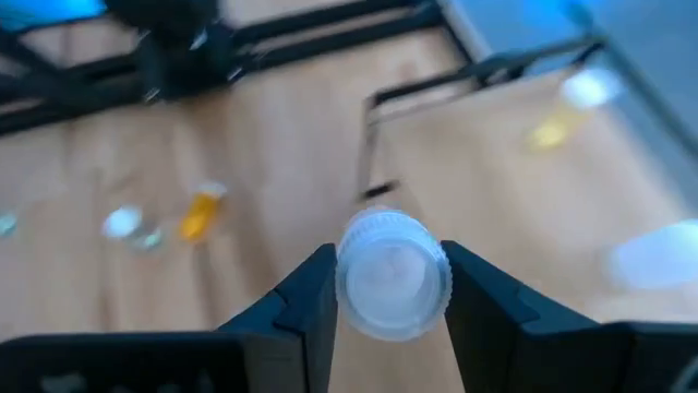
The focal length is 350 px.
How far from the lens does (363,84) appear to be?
1.593 ft

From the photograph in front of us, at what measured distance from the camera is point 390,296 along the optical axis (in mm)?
94

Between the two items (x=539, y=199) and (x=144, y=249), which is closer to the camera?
(x=539, y=199)

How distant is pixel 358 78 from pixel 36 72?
37.3cm

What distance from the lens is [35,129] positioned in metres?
0.442

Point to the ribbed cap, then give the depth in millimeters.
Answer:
(389, 268), 94 millimeters

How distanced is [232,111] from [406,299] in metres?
0.431

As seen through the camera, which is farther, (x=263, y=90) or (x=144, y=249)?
(x=263, y=90)

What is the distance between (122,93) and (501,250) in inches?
18.84

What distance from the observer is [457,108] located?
28.9 centimetres

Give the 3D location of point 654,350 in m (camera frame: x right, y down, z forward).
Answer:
(0.031, 0.016, 0.036)

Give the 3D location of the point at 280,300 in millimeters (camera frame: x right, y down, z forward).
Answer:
(-15, 20, 69)

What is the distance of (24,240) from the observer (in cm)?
38.7

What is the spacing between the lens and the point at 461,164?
0.887ft

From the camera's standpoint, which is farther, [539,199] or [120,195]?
[120,195]

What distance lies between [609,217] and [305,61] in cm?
40.8

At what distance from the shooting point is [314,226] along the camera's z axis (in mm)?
403

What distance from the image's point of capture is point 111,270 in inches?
14.83
